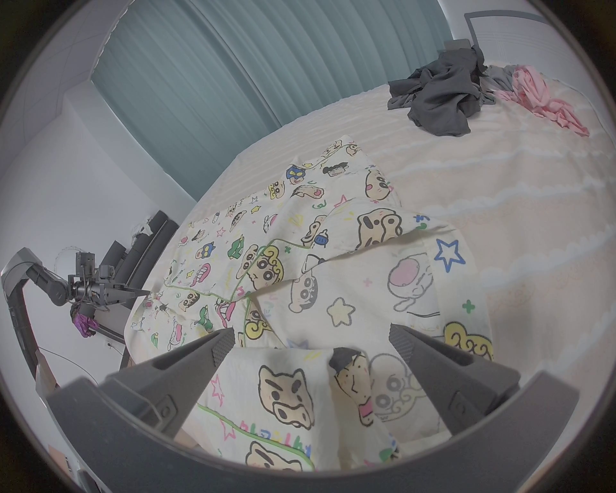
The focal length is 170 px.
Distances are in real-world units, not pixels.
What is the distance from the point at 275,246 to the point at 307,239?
0.036 meters

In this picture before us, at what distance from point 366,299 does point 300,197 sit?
16.7 cm

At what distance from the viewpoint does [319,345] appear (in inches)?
4.35

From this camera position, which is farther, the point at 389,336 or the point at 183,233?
the point at 183,233

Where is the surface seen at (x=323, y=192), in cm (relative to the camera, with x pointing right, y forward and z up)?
(2.3, 22.7, 7.6)

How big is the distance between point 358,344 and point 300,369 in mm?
41

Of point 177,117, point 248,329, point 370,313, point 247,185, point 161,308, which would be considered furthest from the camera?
point 177,117

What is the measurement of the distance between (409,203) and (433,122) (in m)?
0.188

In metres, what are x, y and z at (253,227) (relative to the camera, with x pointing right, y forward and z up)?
(-0.088, 0.263, 0.031)

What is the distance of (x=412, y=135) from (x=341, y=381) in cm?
35.2

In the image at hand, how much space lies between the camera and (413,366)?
2.42 inches

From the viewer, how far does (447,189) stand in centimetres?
14.0

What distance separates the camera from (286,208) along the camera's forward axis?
0.221 metres

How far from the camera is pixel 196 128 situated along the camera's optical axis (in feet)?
4.247

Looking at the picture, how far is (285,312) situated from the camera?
146 millimetres

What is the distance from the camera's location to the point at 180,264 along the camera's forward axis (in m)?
0.328

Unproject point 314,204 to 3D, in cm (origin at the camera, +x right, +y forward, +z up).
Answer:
(0.9, 22.1, 5.7)

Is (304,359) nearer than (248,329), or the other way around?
(304,359)

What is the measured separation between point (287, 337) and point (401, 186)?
19.7cm

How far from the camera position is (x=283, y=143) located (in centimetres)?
60.7

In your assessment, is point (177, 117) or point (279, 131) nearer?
point (279, 131)

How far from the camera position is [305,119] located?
81.6 centimetres

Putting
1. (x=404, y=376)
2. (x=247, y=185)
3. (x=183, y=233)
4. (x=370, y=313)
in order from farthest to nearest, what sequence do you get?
1. (x=183, y=233)
2. (x=247, y=185)
3. (x=370, y=313)
4. (x=404, y=376)
